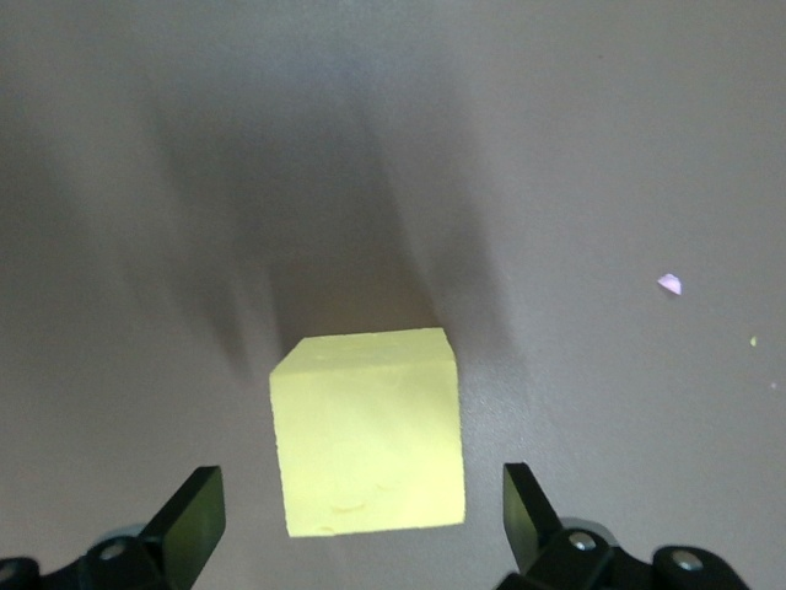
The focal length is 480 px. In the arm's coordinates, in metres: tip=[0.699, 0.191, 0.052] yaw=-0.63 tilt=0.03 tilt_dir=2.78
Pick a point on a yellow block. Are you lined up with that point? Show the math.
Yellow block: pixel (364, 402)
Where the gripper would land: (364, 470)
Offset right in the picture ≈ 0.001 m
Offset up in the picture ≈ 0.026 m
Picture right, in the arm's axes = (cos(yaw), sin(yaw)) = (cos(-0.63), sin(-0.63)) = (0.808, -0.589)
Picture up, in the arm's axes = (-sin(yaw), cos(yaw)) = (0.589, 0.808)
Move = offset right * picture right + offset up * picture up = 0.001 * (0.808, -0.589) + 0.026 * (0.589, 0.808) = (0.016, 0.020) m
New position = tip + move = (0.699, 0.191) + (0.016, 0.020) = (0.715, 0.211) m
Distance to move = sqrt(0.016^2 + 0.020^2) = 0.026 m
Lined up (within 0.02 m)? 0.026 >= 0.02, so no
